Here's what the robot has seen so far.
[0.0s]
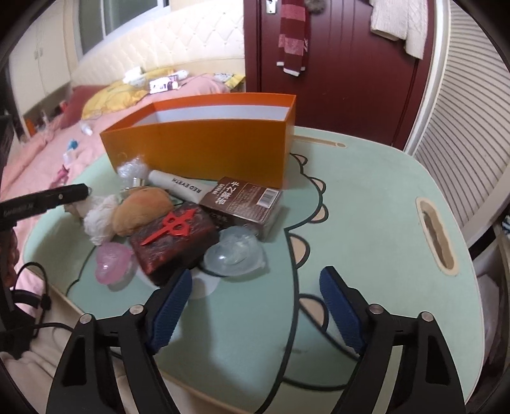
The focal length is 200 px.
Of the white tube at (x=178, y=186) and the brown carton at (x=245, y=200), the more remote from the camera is the white tube.
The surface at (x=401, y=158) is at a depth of 0.245 meters.
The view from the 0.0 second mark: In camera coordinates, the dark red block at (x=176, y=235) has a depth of 0.118 meters.
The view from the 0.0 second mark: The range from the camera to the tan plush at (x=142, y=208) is 0.132 meters.
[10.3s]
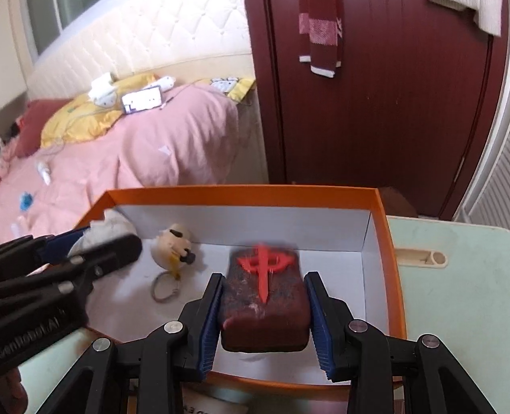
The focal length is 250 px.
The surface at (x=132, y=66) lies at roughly 0.828 meters from the camera.
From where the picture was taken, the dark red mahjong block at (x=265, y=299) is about 0.090 meters away.
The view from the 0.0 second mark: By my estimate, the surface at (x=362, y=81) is 0.583 meters from the camera.
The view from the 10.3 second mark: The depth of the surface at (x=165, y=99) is 0.730 meters.
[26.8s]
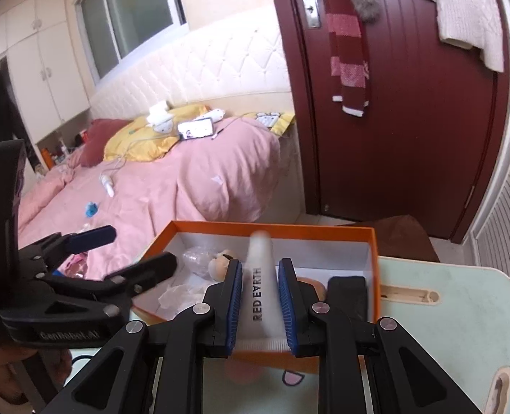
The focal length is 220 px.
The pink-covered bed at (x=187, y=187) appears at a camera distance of 0.527 meters.
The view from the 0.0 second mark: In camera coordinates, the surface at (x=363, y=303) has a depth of 0.072 meters.
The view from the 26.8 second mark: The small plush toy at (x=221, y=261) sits 0.245 meters from the camera.
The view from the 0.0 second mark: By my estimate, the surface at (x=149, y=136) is 0.170 meters from the camera.
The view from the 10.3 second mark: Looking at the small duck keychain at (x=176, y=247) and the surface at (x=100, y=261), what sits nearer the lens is the surface at (x=100, y=261).
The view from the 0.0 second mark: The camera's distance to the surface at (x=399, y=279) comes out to 0.117 meters.
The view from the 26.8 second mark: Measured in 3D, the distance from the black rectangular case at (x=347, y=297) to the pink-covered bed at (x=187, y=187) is 0.448 meters.
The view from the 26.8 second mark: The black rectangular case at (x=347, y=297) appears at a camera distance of 0.179 meters.
